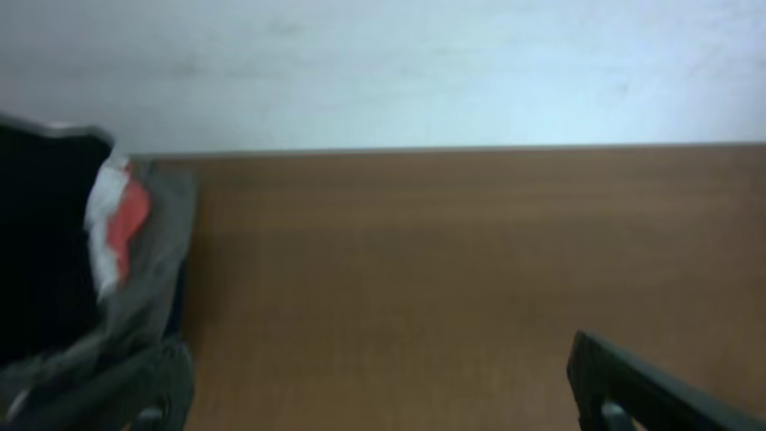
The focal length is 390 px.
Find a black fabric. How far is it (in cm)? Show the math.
Location: (49, 169)
Edge pixels: (55, 139), (55, 348)
Size in the image = 348 - 139 = 209 px
True size: about 16.1 cm
Distance from the camera = focal length * true size / size in the image = 390 * 16.1 / 209 = 30.0 cm
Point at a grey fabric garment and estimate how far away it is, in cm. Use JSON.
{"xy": [137, 309], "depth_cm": 29.5}
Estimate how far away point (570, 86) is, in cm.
53.0
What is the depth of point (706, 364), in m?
0.358
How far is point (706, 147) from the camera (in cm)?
61.4
